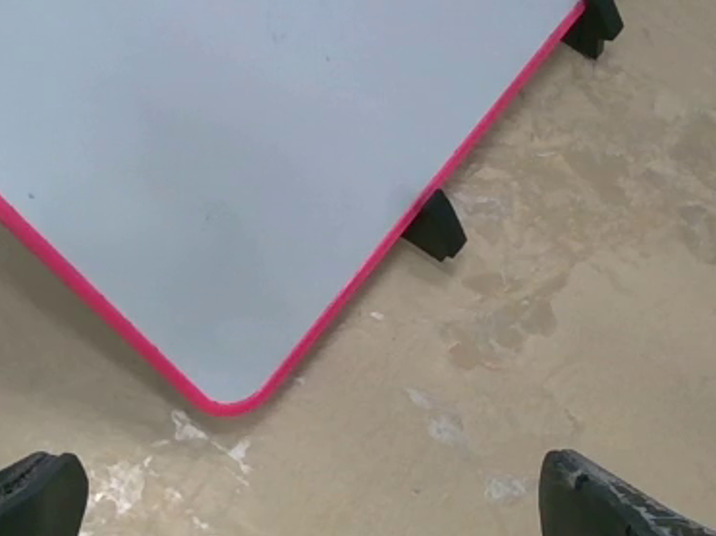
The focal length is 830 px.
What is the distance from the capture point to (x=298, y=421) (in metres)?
0.36

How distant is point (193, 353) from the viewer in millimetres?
316

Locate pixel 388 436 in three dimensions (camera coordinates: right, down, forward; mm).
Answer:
(13, 75, 363)

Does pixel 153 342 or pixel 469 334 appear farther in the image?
pixel 469 334

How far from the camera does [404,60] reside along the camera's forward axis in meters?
0.36

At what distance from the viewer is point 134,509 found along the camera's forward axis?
335 millimetres

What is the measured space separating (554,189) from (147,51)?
0.22 meters

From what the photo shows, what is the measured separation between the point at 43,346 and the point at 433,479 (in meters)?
0.18

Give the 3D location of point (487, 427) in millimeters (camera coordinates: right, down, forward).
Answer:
(58, 72, 372)

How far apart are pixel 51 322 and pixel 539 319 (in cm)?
22.3

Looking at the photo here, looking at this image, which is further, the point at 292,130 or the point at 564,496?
the point at 292,130

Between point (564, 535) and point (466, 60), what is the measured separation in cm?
28.5

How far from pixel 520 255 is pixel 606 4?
13.6cm

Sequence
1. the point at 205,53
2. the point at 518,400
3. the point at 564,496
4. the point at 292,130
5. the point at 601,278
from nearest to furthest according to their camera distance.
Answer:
the point at 564,496 < the point at 205,53 < the point at 292,130 < the point at 518,400 < the point at 601,278

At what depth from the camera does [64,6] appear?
0.858ft

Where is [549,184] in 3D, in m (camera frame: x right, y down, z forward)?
(0.096, -0.042, 0.424)

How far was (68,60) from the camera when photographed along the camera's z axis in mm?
265

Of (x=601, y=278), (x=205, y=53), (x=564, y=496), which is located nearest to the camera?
(x=564, y=496)

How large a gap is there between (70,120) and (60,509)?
0.17m

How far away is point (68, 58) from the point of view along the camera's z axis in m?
0.27

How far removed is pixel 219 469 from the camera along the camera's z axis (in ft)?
1.14

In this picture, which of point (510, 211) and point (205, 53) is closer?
point (205, 53)

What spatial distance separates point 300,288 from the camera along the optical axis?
0.34m
